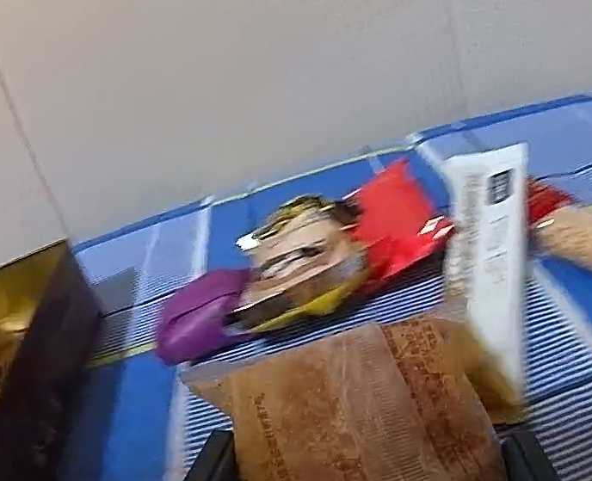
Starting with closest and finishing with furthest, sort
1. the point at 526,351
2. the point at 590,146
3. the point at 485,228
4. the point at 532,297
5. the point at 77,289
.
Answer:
the point at 526,351 → the point at 532,297 → the point at 485,228 → the point at 77,289 → the point at 590,146

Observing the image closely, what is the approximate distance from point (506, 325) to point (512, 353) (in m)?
0.01

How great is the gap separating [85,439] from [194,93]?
0.30m

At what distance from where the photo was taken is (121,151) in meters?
0.45

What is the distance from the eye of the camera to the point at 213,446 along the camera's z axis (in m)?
0.10

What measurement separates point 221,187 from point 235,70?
0.347 ft

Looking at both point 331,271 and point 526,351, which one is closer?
point 526,351

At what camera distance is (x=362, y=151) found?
41.7 centimetres

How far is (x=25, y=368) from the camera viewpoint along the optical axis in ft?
0.69

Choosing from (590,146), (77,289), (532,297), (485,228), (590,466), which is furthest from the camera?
(590,146)

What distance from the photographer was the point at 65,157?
0.45 metres

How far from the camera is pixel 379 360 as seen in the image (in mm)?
117

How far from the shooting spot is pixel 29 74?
41.0cm

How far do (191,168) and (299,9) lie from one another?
0.546 feet

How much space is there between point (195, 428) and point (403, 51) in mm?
359

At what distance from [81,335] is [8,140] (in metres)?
0.26

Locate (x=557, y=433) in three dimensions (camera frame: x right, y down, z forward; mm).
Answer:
(86, 64, 153)

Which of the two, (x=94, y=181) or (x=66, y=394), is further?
(x=94, y=181)

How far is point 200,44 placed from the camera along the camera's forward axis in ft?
1.38

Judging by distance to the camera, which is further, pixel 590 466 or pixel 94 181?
pixel 94 181

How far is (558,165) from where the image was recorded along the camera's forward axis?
0.31 m

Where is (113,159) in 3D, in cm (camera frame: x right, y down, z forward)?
(-16.5, -7.4, 45.4)

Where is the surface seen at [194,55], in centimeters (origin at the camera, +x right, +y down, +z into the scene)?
(-8.9, -15.6, 42.3)
